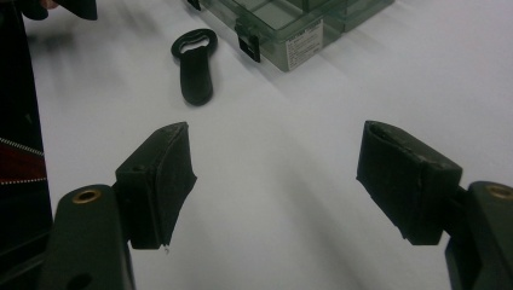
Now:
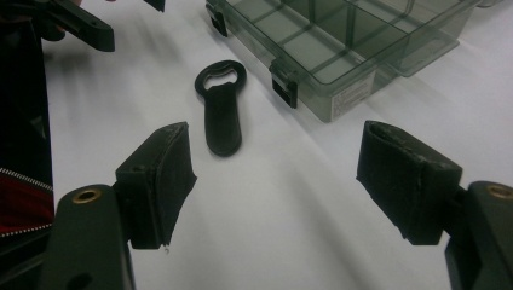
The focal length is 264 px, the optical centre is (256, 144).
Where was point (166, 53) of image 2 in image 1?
[145, 28]
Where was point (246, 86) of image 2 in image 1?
[217, 49]
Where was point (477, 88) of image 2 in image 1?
[410, 37]
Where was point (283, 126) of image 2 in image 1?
[249, 78]
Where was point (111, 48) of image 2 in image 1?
[94, 17]
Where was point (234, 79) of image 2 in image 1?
[206, 43]
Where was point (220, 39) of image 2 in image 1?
[194, 13]
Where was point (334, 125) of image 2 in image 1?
[292, 73]
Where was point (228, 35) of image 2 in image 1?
[201, 9]
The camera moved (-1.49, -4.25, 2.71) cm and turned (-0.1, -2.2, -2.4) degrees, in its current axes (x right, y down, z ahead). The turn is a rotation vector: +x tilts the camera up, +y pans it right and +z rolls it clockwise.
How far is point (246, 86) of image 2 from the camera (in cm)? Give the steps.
Same point in image 1: (217, 49)
Lens distortion: small
Without the rotation = (217, 49) rotated by (0.1, 2.2, 2.4) degrees = (231, 48)
Disparity in y = 48 - 86 = -38 px
Pixels from centre = 48 - 144 = -96 px
Depth = (focal length × move down - pixels from centre × move ahead) / disparity = (264 × (-4.25) - (-96) × 2.71) / (-38) = (-1122 - (-260.16)) / (-38) = -861.84 / (-38) = 22.7 cm
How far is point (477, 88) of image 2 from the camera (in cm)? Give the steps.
Same point in image 1: (410, 37)
Lens distortion: small
Without the rotation = (410, 37) rotated by (0.1, 2.2, 2.4) degrees = (429, 41)
Disparity in x = 429 - 477 = -48 px
Pixels from centre = 429 - 256 = 173 px
Depth = (focal length × move right - pixels from centre × move ahead) / disparity = (264 × (-1.49) - 173 × 2.71) / (-48) = (-393.36 - 468.83) / (-48) = -862.19 / (-48) = 18.0 cm
